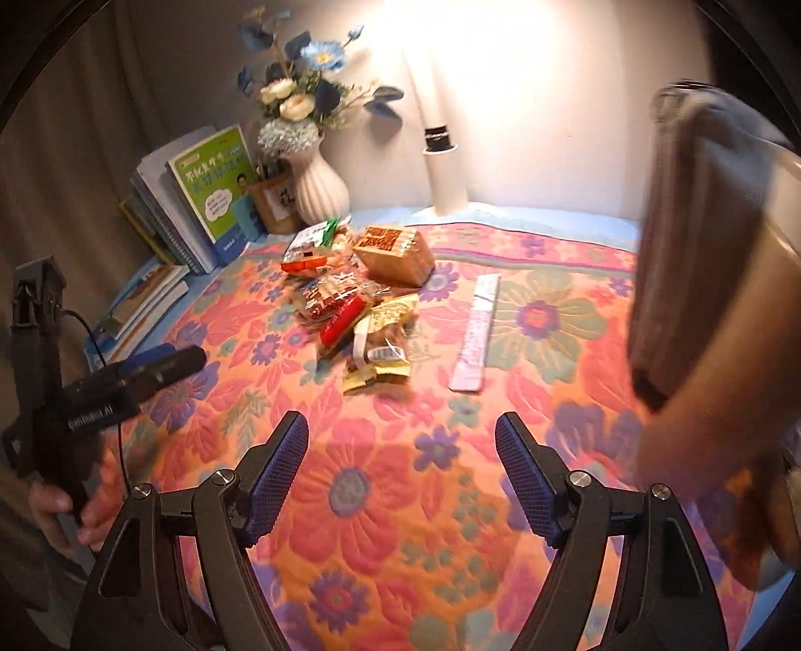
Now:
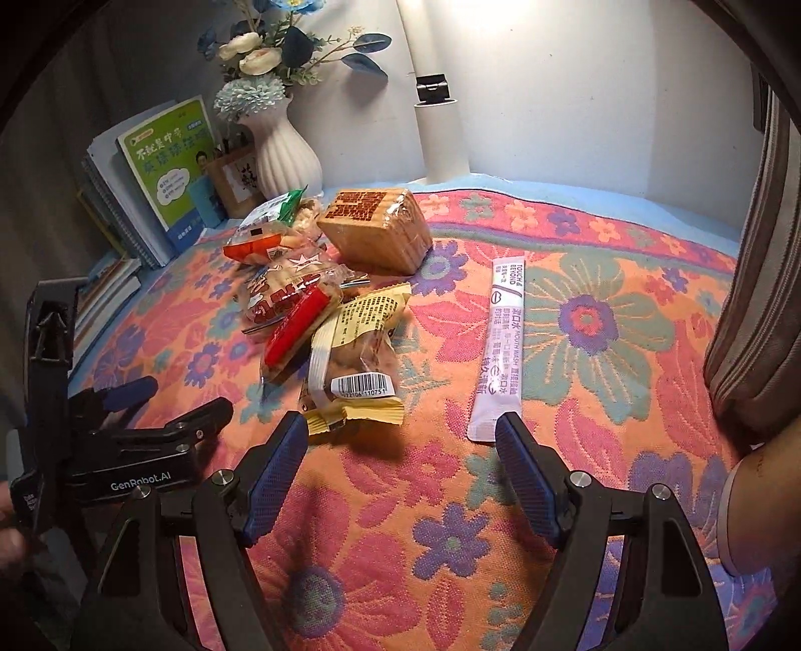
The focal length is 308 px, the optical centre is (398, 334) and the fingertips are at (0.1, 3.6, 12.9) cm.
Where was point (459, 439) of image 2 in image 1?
[444, 389]
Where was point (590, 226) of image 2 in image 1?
[555, 248]
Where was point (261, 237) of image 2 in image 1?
[311, 258]
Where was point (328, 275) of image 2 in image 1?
[363, 287]
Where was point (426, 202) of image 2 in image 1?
[432, 232]
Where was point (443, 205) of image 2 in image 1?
[443, 235]
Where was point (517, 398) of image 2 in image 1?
[481, 366]
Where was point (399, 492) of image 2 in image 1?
[406, 419]
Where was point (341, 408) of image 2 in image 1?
[373, 369]
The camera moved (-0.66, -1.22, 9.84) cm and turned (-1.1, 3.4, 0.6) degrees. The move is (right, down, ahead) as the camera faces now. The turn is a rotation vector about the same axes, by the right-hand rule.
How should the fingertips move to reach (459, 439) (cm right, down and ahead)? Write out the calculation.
Same point in image 1: (444, 389)
Lens distortion: too large to triangulate
Estimated depth: about 13.8 cm
Right of the camera: about 2.9 cm
Down from the camera: about 5.0 cm
Offset = (right, down, depth) - fingertips = (2.9, 5.0, 13.8) - (0.1, 3.6, 12.9) = (2.8, 1.4, 0.9) cm
Between the fingers? maybe
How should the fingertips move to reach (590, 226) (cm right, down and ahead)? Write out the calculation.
Same point in image 1: (555, 248)
Lens distortion: too large to triangulate
Estimated depth: about 21.1 cm
Right of the camera: about 16.3 cm
Down from the camera: about -9.2 cm
Offset = (right, down, depth) - fingertips = (16.3, -9.2, 21.1) - (0.1, 3.6, 12.9) = (16.2, -12.8, 8.2) cm
Between the fingers? no
